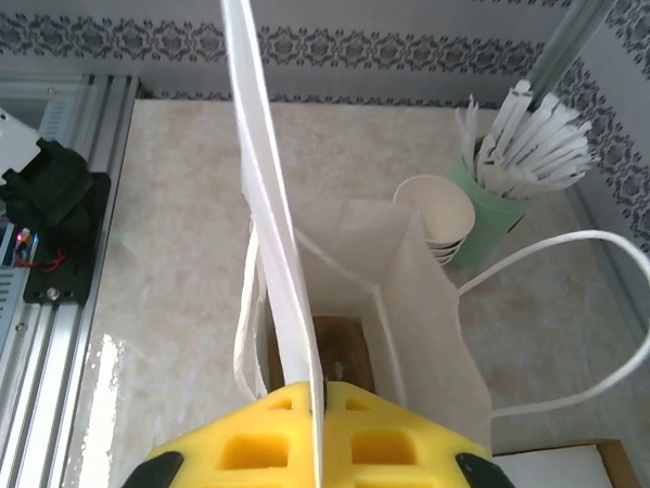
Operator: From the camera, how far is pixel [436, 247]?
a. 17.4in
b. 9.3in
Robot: a. 17.4in
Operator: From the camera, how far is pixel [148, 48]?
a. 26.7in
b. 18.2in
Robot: a. 26.7in
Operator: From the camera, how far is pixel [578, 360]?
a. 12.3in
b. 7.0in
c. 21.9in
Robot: c. 21.9in
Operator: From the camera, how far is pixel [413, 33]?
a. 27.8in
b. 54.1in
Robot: a. 27.8in
